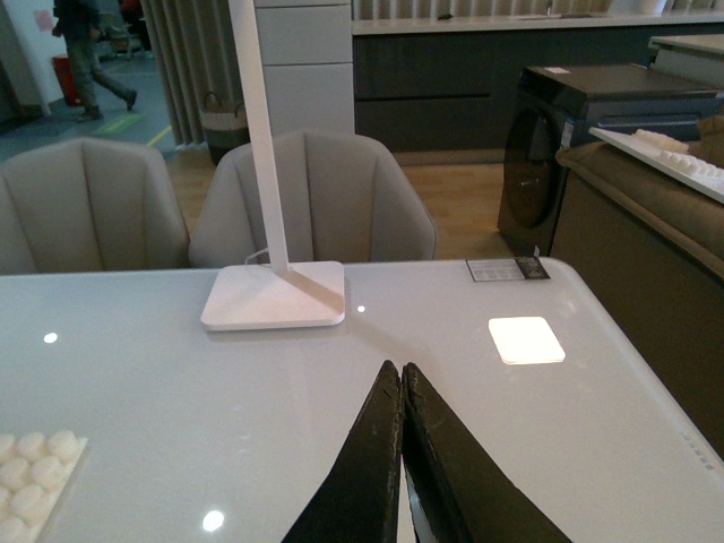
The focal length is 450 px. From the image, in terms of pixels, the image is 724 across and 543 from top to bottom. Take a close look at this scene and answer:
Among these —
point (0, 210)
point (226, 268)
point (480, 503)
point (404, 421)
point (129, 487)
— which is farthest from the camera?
point (0, 210)

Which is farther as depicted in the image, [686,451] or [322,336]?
[322,336]

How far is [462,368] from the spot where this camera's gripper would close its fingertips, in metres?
0.542

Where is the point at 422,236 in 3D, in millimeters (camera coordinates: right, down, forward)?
(125, -84, 943)

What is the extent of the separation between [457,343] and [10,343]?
0.668 m

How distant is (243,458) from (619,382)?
485 millimetres

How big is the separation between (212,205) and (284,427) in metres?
0.538

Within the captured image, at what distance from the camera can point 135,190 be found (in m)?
0.956

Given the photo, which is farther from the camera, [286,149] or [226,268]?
[286,149]

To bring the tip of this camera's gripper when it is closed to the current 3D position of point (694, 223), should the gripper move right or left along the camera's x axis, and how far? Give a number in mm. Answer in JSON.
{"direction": "right", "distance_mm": 820}

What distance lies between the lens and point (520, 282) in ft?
2.593

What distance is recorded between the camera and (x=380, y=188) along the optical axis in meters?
0.985

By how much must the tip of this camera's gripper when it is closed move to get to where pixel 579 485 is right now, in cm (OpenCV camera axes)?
(22.2, 19.8, 37.1)

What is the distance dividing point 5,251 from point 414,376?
112.4 cm

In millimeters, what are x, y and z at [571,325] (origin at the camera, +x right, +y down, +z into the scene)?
(321, 74, 687)

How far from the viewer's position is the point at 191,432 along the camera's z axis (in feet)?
1.734

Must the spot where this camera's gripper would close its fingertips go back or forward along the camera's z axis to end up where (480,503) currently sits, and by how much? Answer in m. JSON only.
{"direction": "back", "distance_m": 0.038}

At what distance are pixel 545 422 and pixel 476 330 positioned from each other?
17.6cm

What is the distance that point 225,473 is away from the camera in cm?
48.4

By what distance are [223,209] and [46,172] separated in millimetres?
401

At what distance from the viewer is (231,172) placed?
0.921m

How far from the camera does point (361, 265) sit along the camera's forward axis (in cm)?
85.2

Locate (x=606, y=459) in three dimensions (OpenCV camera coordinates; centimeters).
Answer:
(27.2, 20.3, 49.6)

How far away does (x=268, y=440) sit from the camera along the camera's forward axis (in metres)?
0.522

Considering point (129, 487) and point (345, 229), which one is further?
point (345, 229)

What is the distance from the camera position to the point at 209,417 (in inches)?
21.57

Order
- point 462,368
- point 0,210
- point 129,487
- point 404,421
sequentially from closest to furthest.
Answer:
point 404,421 → point 129,487 → point 462,368 → point 0,210
